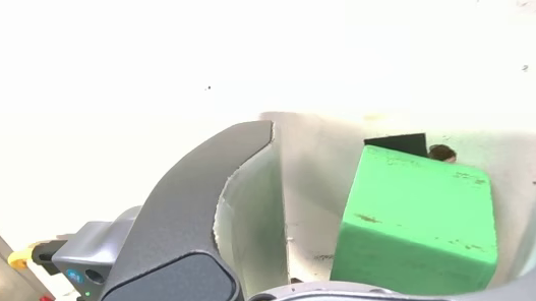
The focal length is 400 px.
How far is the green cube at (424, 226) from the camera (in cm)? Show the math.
Physical size ≈ 4.0 cm
Opposite edges: (345, 211), (496, 240)
Size in the image = sqrt((496 - 345)^2 + (240 - 211)^2) = 154 px
Distance from the camera = focal length * physical size / size in the image = 400 * 4.0 / 154 = 10.4 cm
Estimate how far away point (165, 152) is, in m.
0.174
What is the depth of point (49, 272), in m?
0.229
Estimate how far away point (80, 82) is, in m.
0.167
